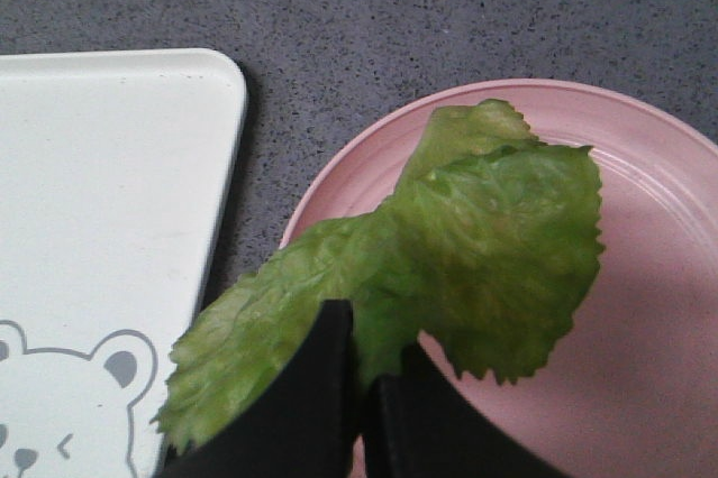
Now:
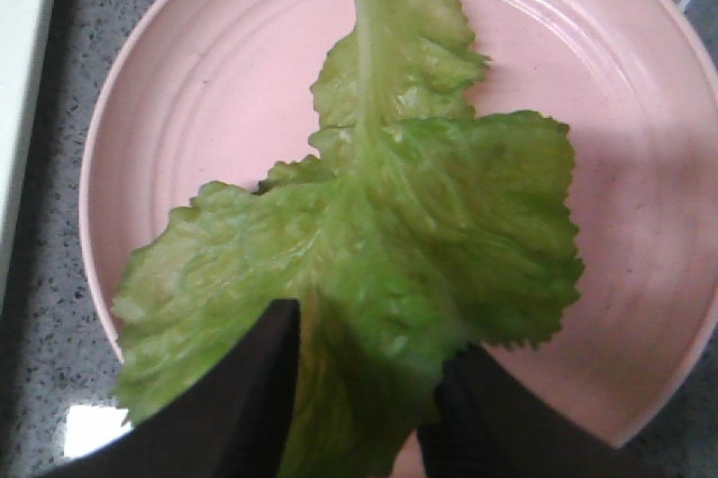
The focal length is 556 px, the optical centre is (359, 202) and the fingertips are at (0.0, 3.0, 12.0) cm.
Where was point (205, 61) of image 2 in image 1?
[351, 211]
